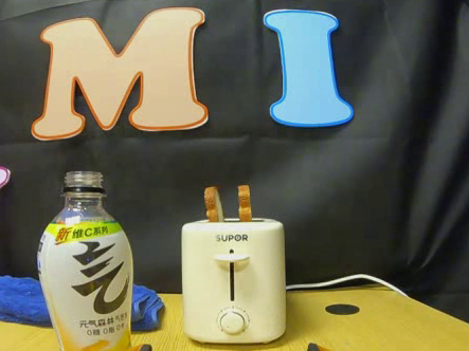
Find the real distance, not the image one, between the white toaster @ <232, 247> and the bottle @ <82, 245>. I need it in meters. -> The direct distance between the white toaster @ <232, 247> and the bottle @ <82, 245> works out to 0.228 meters.
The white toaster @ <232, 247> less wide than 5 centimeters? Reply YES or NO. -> NO.
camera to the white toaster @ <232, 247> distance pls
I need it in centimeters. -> In this image, the depth of the white toaster @ <232, 247> is roughly 38.7 centimeters.
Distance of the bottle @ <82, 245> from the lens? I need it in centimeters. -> The bottle @ <82, 245> appears at a camera distance of 17.7 centimeters.
